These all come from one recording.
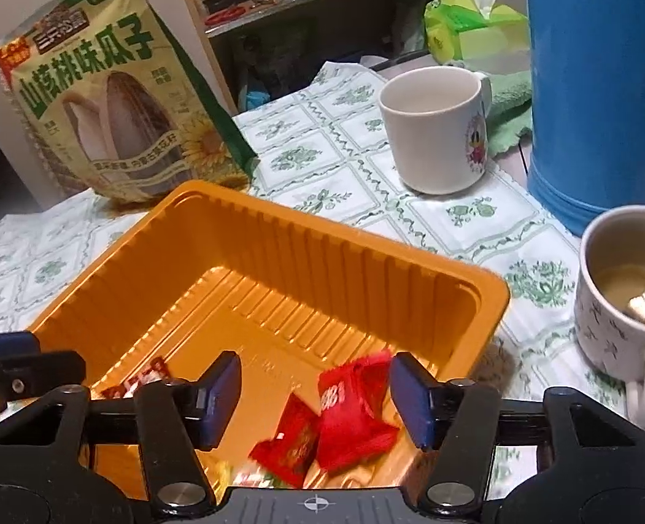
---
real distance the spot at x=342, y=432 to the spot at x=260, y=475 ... 5 centimetres.
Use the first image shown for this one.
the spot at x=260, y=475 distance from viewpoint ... 23 centimetres.
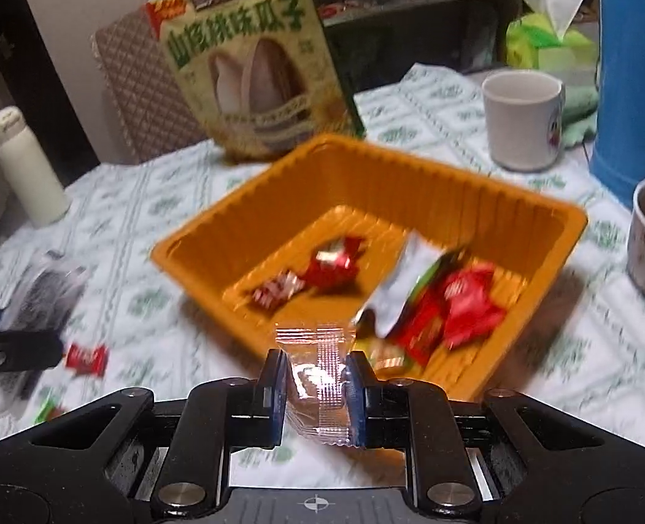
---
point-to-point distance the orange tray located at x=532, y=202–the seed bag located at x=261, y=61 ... 32 centimetres.
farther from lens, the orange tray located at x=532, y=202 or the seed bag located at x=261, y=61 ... The seed bag.
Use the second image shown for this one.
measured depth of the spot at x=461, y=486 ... 6 centimetres.
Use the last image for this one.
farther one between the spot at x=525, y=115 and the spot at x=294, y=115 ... The spot at x=294, y=115.
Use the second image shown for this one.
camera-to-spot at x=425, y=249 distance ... 38 centimetres.
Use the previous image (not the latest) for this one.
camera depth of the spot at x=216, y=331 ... 33 centimetres.
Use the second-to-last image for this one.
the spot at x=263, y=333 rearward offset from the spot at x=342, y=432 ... 9 centimetres.
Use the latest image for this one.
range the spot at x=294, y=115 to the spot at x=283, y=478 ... 39 centimetres.
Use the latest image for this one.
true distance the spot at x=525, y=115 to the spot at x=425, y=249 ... 17 centimetres.
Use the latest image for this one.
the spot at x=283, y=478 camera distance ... 26 centimetres.
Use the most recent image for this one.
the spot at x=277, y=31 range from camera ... 44 centimetres.
